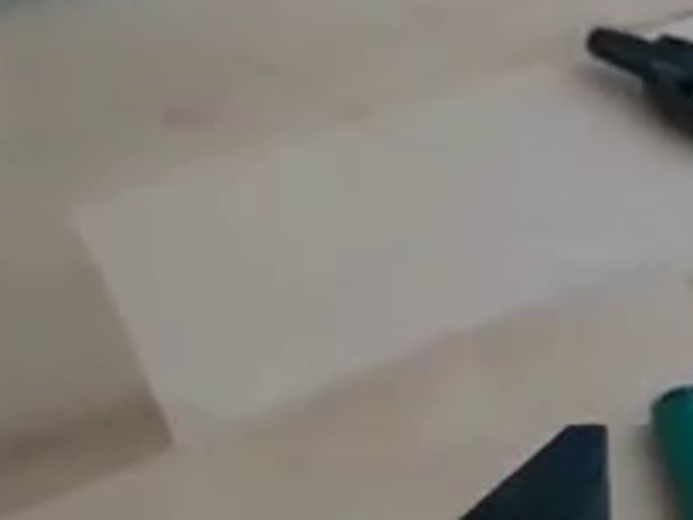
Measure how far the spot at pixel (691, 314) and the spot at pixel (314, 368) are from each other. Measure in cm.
5.1 cm
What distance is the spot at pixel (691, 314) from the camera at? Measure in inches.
5.7 in
